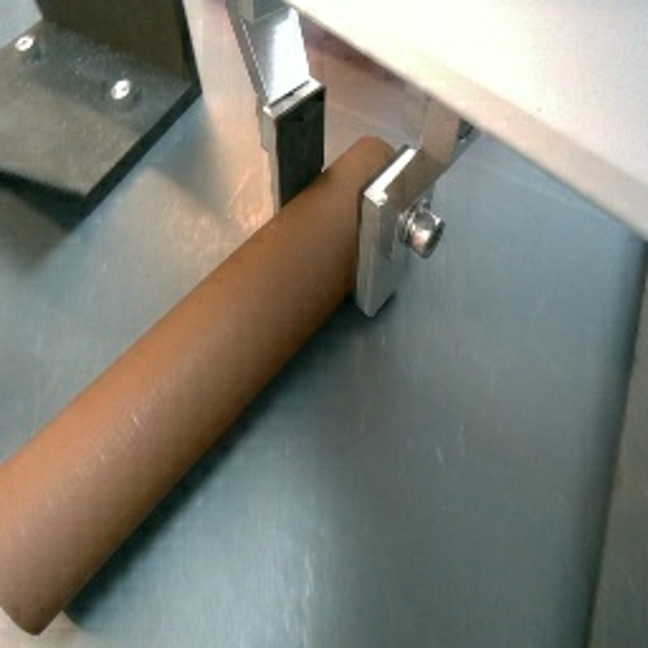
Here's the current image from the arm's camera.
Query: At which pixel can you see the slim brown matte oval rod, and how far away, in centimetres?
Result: 203,418, 11 cm
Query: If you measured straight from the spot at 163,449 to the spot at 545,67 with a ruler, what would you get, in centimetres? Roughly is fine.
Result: ~10 cm.
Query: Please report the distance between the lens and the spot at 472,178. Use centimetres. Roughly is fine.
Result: ~17 cm.
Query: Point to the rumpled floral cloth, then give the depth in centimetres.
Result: Can't see any rumpled floral cloth.
